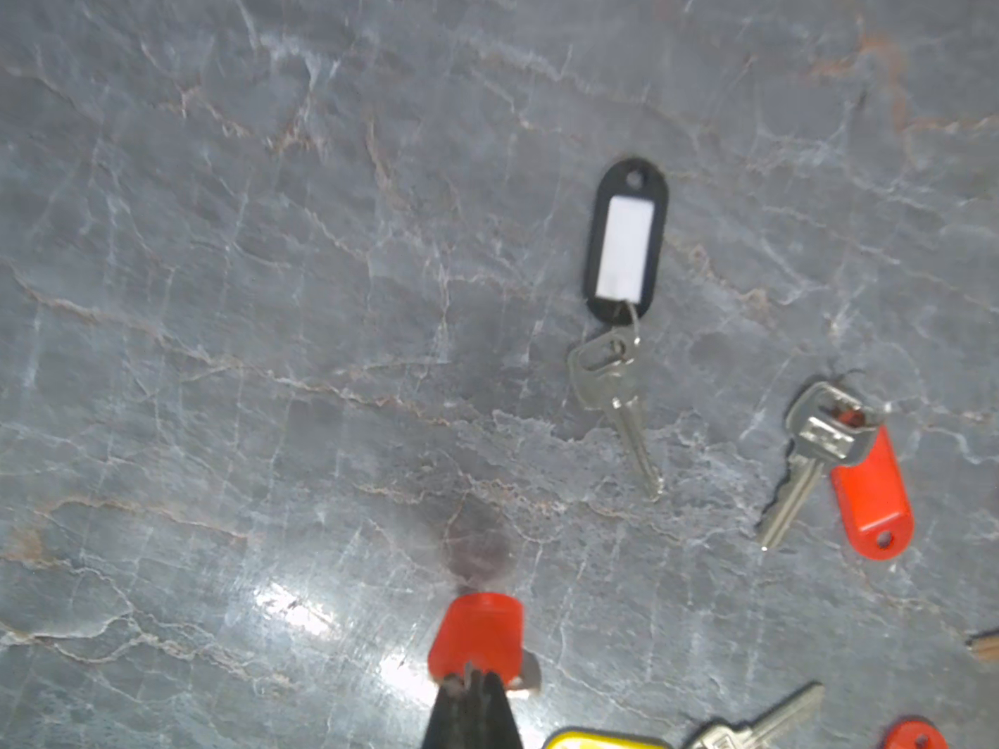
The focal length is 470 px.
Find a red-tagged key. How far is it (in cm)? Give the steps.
Pixel: (873, 495)
Edges: (840, 506), (904, 486)
Size in pixels = √((904 - 840)² + (506 - 486)²) = 67 px
Real size ≈ 2.3 cm
Distance = focal length × real size / size in pixels = 470 × 2.3 / 67 = 16.1 cm
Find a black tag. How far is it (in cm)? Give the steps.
Pixel: (633, 181)
Edges: (590, 236), (660, 246)
Size in pixels = √((660 - 590)² + (246 - 236)²) = 71 px
Real size ≈ 2.3 cm
Distance = focal length × real size / size in pixels = 470 × 2.3 / 71 = 15.2 cm
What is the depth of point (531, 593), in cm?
15.4
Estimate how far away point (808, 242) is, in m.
0.152
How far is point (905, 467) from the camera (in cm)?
15.8
